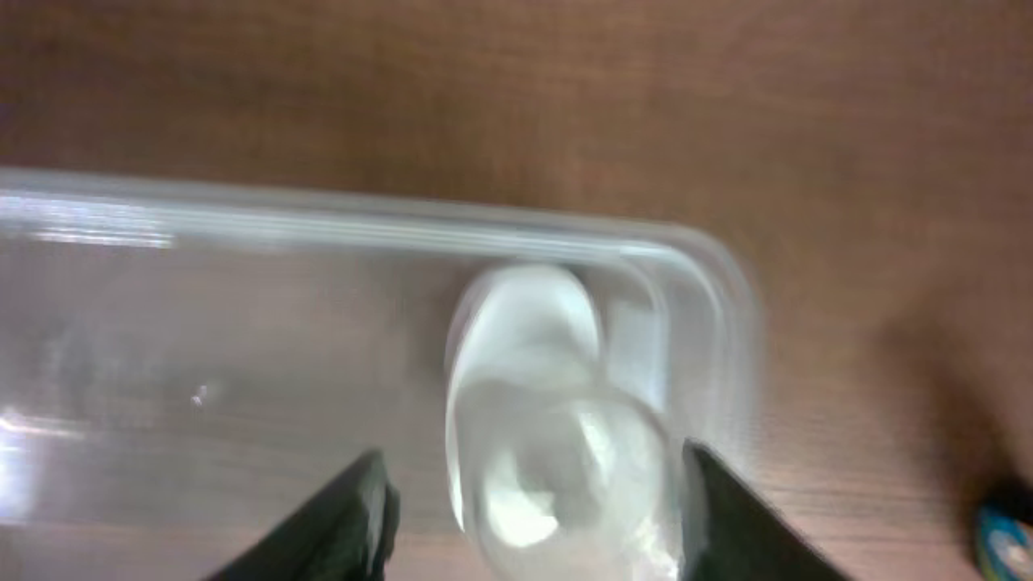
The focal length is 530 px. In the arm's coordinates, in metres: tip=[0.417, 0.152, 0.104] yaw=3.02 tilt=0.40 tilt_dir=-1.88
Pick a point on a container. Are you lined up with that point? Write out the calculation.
Container: pixel (228, 313)
Where the gripper would land: (491, 370)
Offset right in the image ≈ -0.102 m
Offset up in the image ≈ 0.022 m
Image right, in the arm's axes = (cos(yaw), sin(yaw)) = (cos(3.02), sin(3.02)) = (-0.993, 0.121)
Image up, in the arm's axes = (-sin(yaw), cos(yaw)) = (-0.121, -0.993)
Move = offset right × image right + offset up × image up = -0.102 × (-0.993, 0.121) + 0.022 × (-0.121, -0.993) = (0.099, -0.034) m
New position = tip + move = (0.417, 0.152) + (0.099, -0.034) = (0.516, 0.118) m
Distance to move = √(0.099² + (-0.034)²) = 0.105 m
Lined up (within 0.02 m)? 0.105 ≥ 0.02, so no
